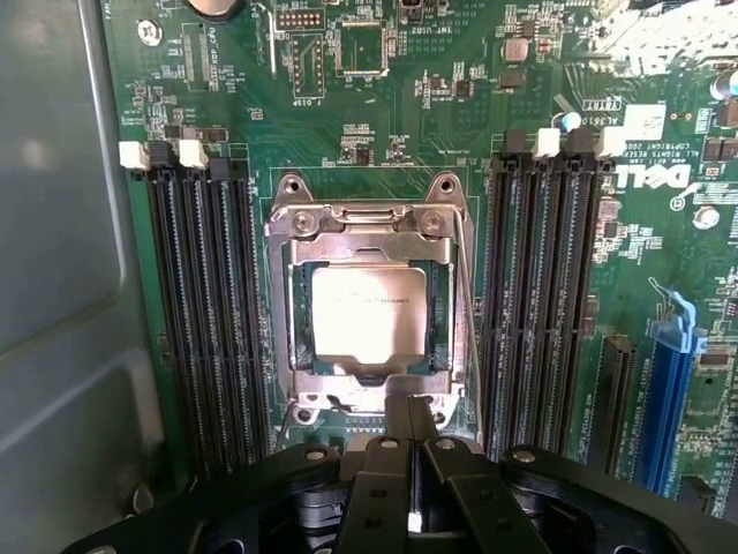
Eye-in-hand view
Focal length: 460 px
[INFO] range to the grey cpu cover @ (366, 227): 16.2 cm
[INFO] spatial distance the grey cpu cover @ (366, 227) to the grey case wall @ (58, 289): 10.0 cm
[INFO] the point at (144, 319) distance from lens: 18.3 cm
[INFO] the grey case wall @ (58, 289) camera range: 13.9 cm
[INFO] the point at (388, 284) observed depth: 16.5 cm
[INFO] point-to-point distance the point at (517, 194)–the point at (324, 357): 9.2 cm
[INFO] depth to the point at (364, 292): 16.6 cm
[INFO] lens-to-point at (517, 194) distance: 15.9 cm
